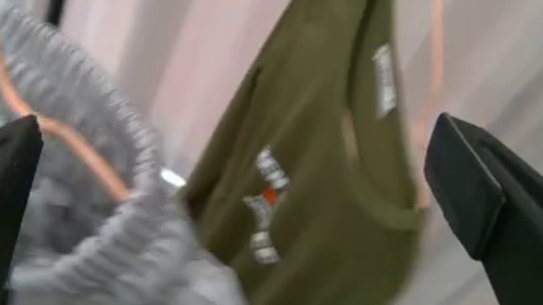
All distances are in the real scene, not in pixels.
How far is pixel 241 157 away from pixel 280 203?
0.097m

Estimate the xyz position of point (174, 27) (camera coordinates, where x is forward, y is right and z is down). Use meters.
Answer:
(1.407, -0.270, -0.346)

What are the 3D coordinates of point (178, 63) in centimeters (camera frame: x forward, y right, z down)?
(146.6, -27.1, -25.9)

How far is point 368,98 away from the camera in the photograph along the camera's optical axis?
437 mm

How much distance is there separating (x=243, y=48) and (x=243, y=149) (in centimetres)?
79.1

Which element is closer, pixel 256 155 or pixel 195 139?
pixel 256 155

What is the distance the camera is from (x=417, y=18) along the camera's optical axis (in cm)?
108.3

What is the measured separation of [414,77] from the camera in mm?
1123

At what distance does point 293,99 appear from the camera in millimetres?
508

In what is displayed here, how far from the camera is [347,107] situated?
0.447 meters

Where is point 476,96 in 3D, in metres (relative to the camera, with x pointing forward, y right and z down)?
(1.094, 0.402, -0.112)

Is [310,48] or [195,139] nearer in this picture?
[310,48]

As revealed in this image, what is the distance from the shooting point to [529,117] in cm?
105.6

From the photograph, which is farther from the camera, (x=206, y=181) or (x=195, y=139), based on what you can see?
(x=195, y=139)

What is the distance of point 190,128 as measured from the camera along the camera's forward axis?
1513 mm

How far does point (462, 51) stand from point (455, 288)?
0.546 metres

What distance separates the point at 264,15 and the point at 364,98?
870mm

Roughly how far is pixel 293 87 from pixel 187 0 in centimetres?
94.8

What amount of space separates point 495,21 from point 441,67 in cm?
12.6

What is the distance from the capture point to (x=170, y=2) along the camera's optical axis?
134.7 cm

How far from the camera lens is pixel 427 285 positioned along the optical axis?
1.263 meters
